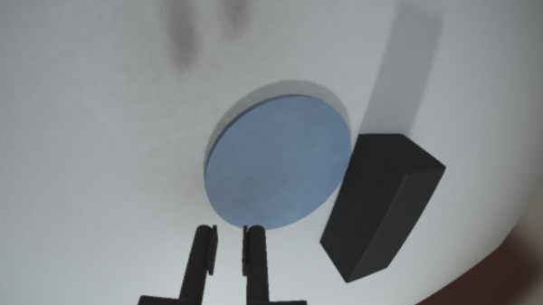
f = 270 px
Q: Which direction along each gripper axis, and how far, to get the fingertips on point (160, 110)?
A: left 3.1 cm; up 4.9 cm; forward 2.2 cm
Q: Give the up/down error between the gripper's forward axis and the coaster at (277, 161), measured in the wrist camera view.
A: up 1.5 cm
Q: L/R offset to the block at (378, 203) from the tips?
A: right 8.4 cm
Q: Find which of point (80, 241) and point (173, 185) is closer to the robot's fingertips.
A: point (173, 185)
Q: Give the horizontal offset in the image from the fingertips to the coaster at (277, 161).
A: right 2.3 cm
